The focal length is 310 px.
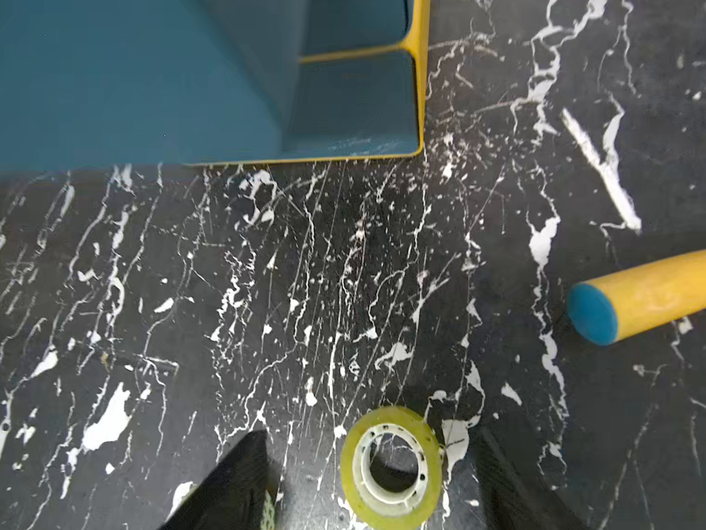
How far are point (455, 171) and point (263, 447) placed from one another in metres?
0.174

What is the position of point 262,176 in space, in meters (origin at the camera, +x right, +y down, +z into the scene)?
(-0.065, -0.060, 0.235)

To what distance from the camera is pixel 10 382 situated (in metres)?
0.245

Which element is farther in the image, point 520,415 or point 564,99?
point 564,99

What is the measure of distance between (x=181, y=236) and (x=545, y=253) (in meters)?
0.245

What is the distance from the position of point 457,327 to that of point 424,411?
45mm

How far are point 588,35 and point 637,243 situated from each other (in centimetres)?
13.7

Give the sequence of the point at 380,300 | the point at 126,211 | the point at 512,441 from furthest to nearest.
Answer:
the point at 126,211 > the point at 380,300 > the point at 512,441

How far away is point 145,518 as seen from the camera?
188 mm

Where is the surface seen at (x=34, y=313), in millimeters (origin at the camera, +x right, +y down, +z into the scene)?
(-246, 35, 259)

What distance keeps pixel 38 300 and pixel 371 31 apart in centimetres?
30.8

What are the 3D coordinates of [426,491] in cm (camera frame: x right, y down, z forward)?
(3.4, 9.7, 14.1)

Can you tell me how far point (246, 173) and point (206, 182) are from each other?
34 millimetres

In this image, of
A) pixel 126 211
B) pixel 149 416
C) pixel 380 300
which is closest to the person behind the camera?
pixel 380 300

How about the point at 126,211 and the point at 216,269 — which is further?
the point at 126,211

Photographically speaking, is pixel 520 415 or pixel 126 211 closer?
pixel 520 415

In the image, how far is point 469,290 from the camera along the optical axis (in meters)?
0.173

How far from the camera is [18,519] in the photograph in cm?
21.1

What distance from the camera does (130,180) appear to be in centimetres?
27.3

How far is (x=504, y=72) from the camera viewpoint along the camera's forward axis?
0.207 m

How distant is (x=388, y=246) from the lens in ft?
0.635

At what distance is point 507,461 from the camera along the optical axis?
0.275 feet

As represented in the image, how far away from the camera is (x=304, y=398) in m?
0.182
